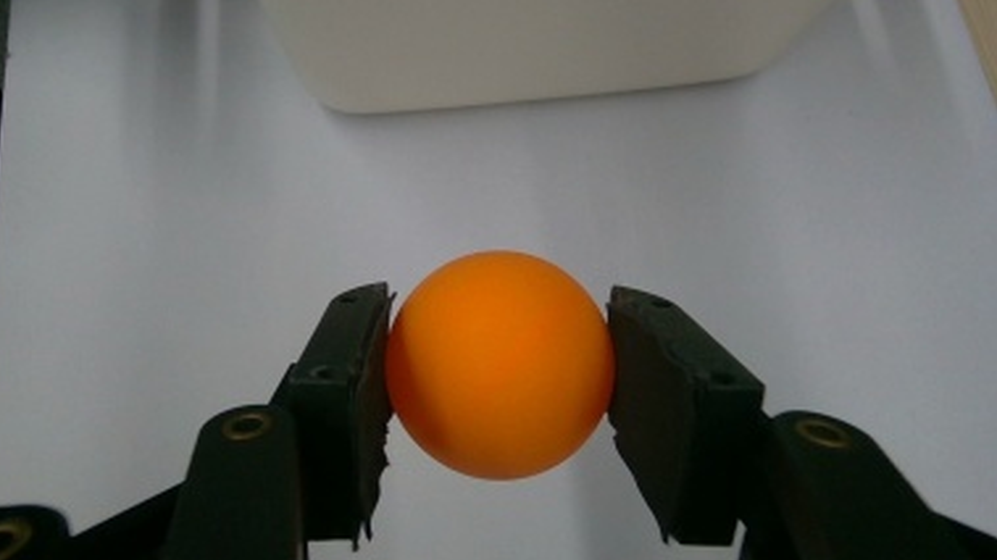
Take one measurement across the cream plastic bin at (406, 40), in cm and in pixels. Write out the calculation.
True size: about 22.3 cm
Opposite edges: (280, 42), (790, 42)
Size in pixels = 790 - 280 = 510 px
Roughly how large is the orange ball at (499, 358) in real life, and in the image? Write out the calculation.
True size: about 3.1 cm
Opposite edges: (499, 253), (499, 477)
Size in pixels = 477 - 253 = 224 px
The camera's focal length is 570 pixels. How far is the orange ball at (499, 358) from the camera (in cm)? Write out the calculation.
Depth = focal length * true size / size in pixels = 570 * 3.1 / 224 = 7.9 cm
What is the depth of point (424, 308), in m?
0.08
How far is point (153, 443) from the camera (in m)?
0.25
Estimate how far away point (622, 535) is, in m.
0.24
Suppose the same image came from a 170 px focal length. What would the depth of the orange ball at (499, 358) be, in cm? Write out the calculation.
Depth = focal length * true size / size in pixels = 170 * 3.1 / 224 = 2.4 cm
